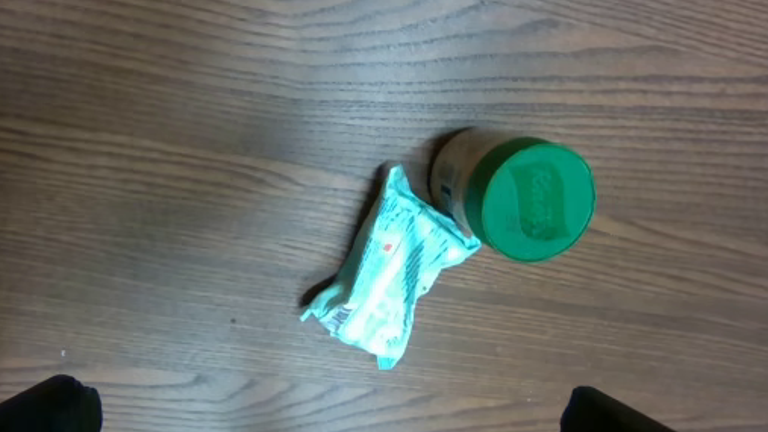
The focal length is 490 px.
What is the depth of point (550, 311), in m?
0.379
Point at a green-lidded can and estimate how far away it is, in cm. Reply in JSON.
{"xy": [514, 187], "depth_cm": 25.4}
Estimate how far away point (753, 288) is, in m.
0.398
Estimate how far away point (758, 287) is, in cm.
39.8
